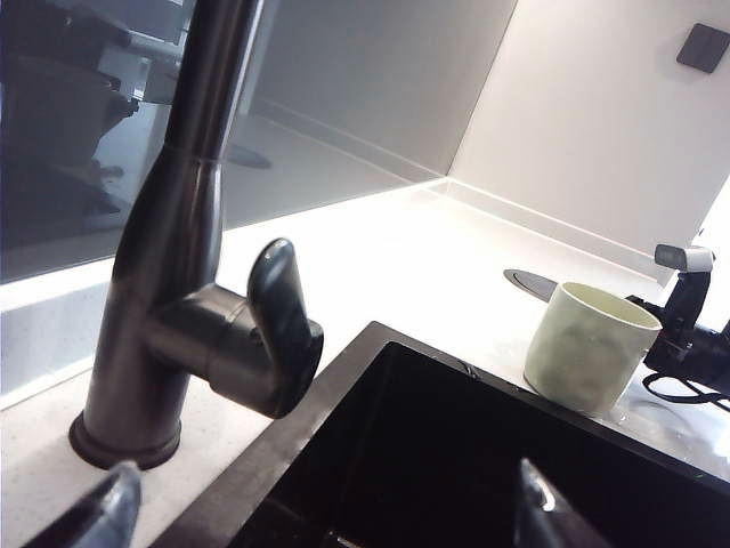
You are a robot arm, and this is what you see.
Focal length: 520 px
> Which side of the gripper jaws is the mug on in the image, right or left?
right
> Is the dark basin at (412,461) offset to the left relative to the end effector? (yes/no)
no
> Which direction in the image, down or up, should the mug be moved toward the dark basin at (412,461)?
down
